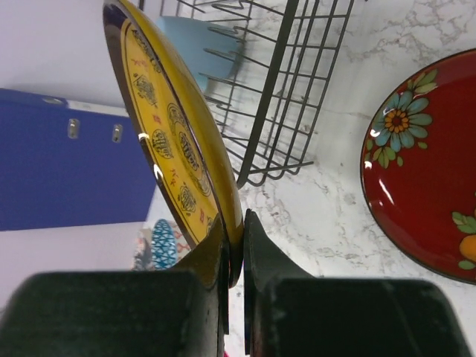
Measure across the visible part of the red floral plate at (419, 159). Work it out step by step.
Real size ≈ 14.6 cm
Edge pixels: (418, 72), (418, 262)
Size in the image = 262 − 72 = 190 px
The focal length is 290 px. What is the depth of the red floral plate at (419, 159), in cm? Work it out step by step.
Distance from the camera = focal length × real size / size in the image = 290 × 14.6 / 190 = 22.3 cm
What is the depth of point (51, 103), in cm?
51.9
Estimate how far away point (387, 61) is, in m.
0.271
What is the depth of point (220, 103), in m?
0.489
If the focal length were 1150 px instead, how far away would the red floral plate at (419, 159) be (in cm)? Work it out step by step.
Distance from the camera = focal length × real size / size in the image = 1150 × 14.6 / 190 = 88.4 cm
